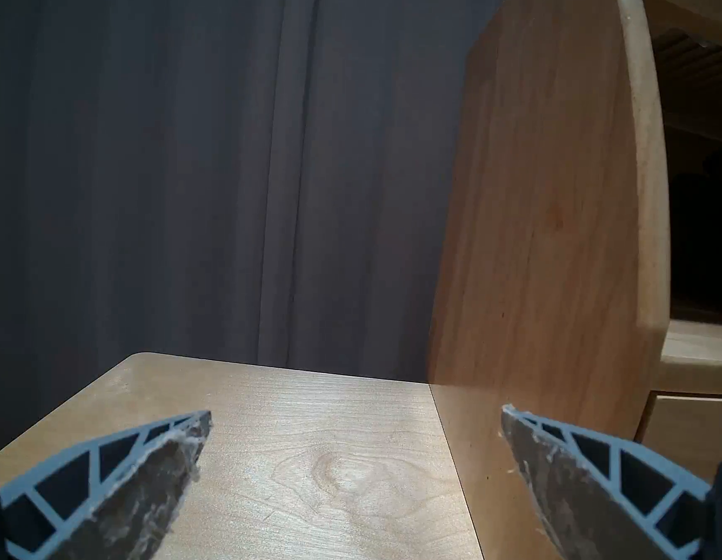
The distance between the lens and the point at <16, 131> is 93.5 cm.
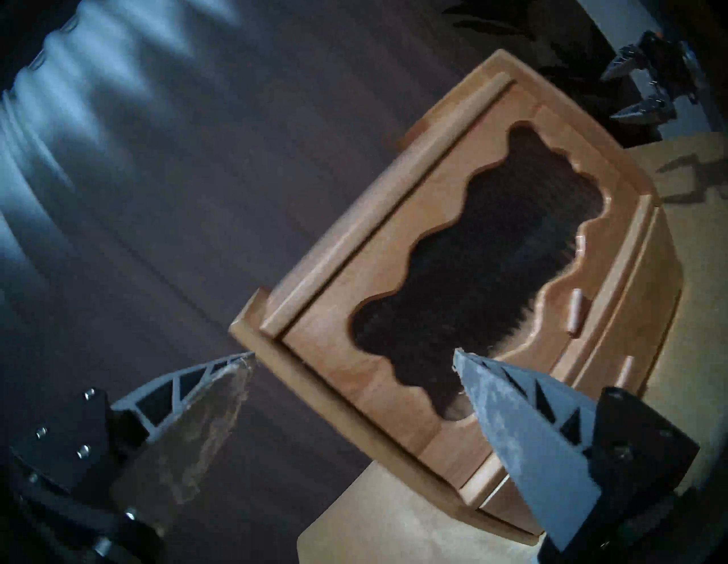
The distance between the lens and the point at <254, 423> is 96.2 cm.
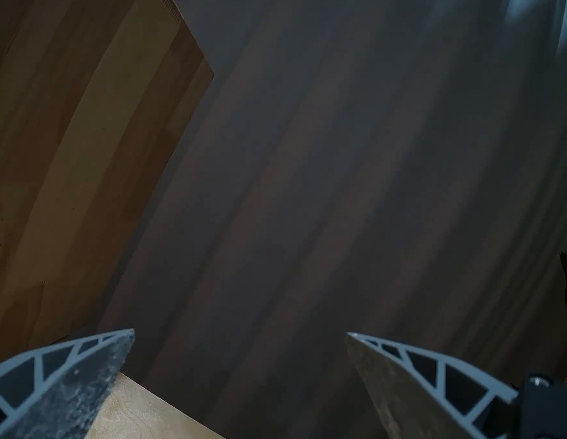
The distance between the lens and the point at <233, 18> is 88.9 cm.
